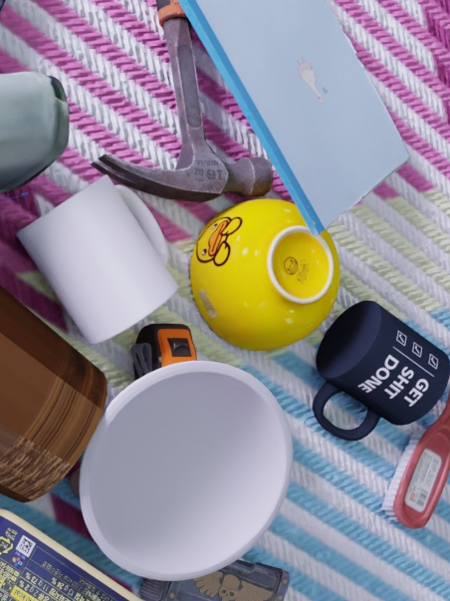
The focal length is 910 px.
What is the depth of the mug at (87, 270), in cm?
63.7
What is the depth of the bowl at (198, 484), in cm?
60.8
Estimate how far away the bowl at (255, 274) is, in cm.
68.9
